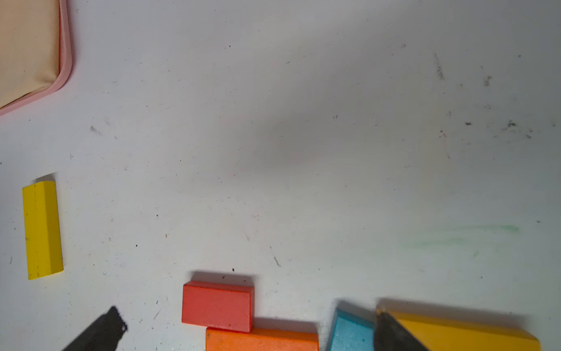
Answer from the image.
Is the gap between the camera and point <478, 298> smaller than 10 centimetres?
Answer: no
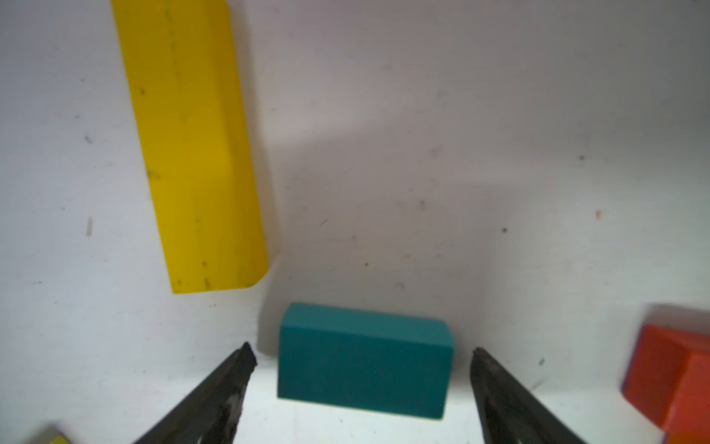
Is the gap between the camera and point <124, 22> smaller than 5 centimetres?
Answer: no
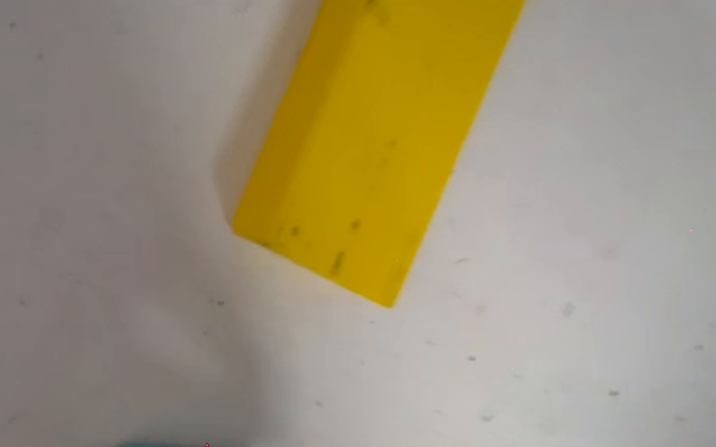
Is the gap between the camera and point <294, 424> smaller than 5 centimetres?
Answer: no
